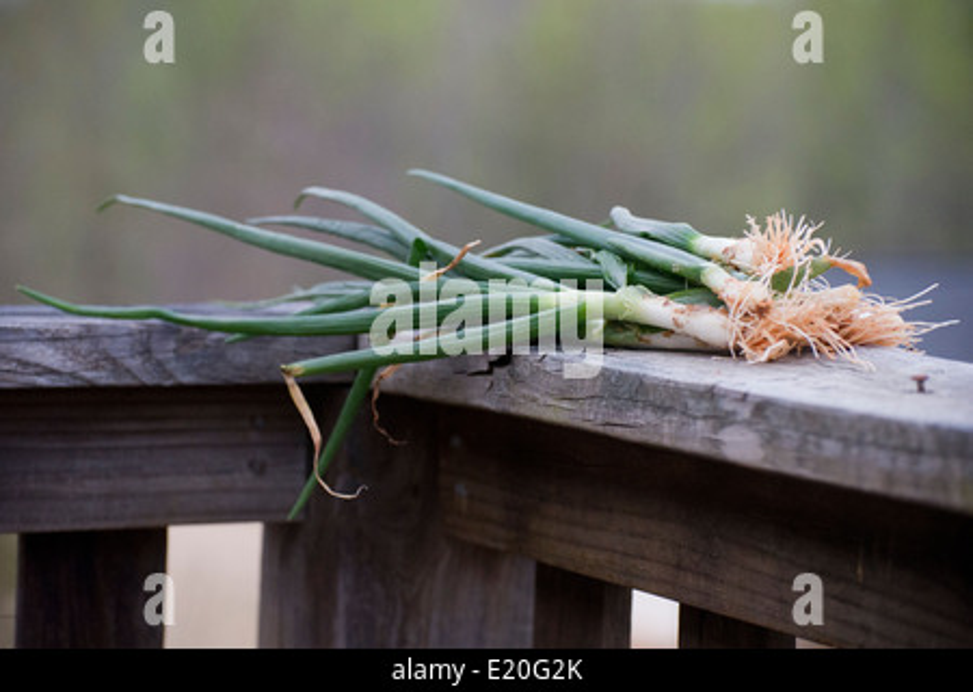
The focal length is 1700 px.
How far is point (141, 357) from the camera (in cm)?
75.3
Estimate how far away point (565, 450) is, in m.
0.72
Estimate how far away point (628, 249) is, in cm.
69.9
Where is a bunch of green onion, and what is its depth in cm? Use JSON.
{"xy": [532, 288], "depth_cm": 69.9}
